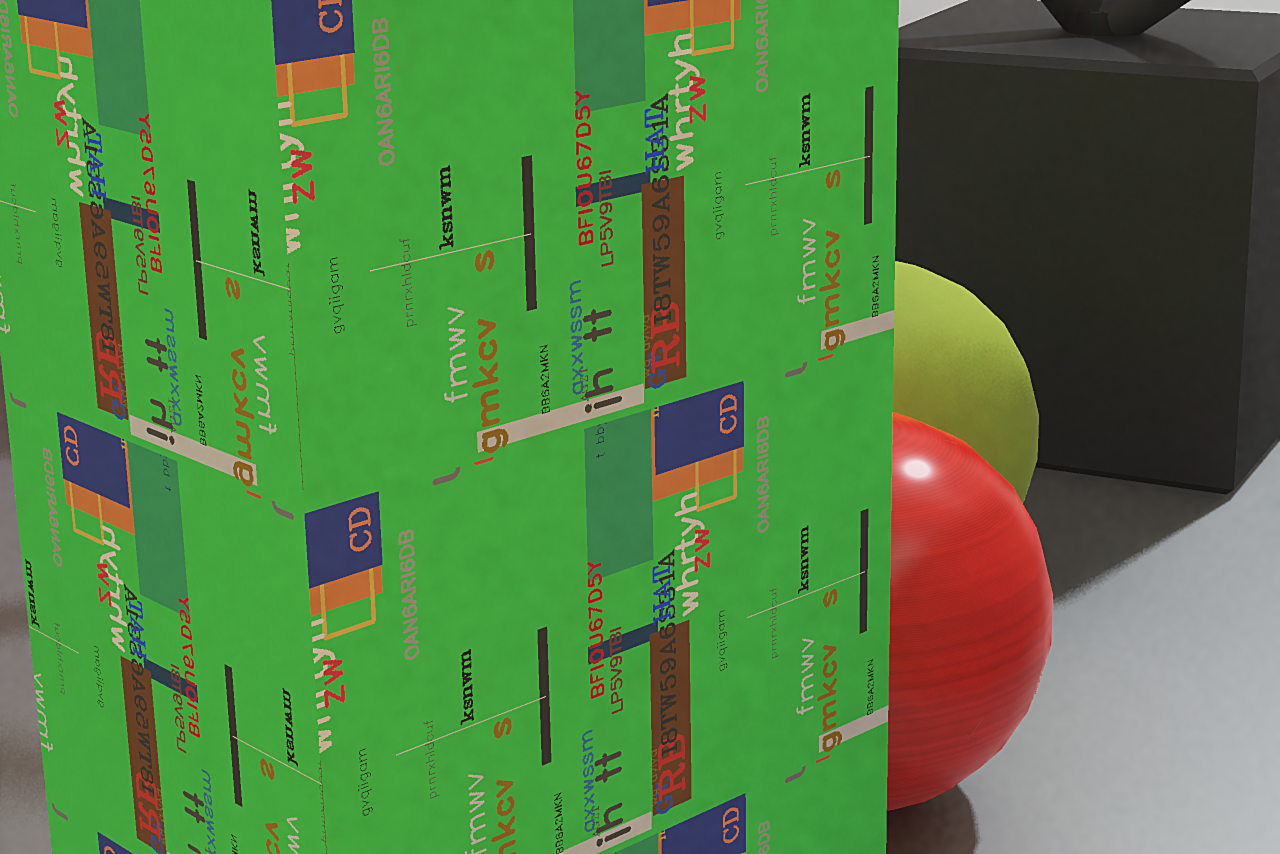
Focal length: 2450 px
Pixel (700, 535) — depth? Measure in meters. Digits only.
0.287
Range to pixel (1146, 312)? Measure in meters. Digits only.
0.518
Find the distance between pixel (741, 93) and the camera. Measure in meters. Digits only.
0.275
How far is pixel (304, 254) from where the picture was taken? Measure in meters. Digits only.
0.239
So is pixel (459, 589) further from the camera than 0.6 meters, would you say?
no
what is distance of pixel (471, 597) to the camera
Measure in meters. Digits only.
0.264
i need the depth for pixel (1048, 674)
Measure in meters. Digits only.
0.436
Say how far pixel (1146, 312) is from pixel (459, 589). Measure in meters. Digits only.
0.288
